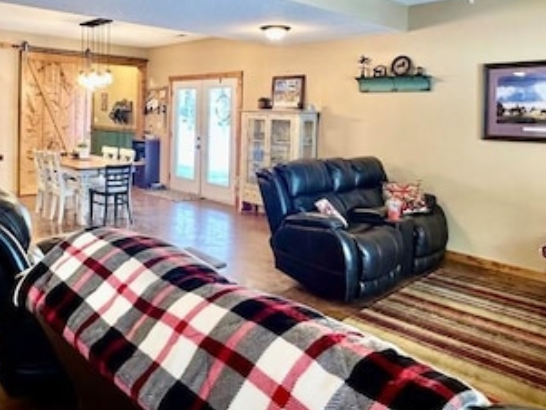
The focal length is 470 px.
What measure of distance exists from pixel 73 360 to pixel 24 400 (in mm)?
1140

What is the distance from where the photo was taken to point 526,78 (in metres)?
4.55

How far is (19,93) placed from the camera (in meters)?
7.33

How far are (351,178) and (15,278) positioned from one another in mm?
3622

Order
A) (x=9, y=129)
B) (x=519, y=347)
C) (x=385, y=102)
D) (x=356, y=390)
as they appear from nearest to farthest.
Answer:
(x=356, y=390) → (x=519, y=347) → (x=385, y=102) → (x=9, y=129)

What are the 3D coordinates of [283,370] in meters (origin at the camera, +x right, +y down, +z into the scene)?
(0.02, 0.35, 1.10)

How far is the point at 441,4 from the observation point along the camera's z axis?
502 cm

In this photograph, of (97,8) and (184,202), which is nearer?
(97,8)

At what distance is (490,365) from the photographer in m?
3.21

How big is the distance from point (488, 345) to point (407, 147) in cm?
267

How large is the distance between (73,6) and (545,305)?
4.85m

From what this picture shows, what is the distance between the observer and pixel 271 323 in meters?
1.22

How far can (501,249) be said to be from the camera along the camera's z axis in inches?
197

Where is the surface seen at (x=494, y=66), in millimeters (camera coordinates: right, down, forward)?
(2246, -1456, 4739)

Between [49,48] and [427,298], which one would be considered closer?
[427,298]

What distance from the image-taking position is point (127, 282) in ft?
5.24

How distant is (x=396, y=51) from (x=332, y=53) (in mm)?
968

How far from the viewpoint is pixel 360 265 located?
13.0 feet

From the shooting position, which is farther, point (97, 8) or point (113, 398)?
point (97, 8)

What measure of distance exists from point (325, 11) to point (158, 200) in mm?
4689

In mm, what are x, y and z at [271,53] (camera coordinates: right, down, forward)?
(-39, -2380, 6909)

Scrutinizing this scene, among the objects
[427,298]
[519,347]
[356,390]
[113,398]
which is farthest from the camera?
[427,298]

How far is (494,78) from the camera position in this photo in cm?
477
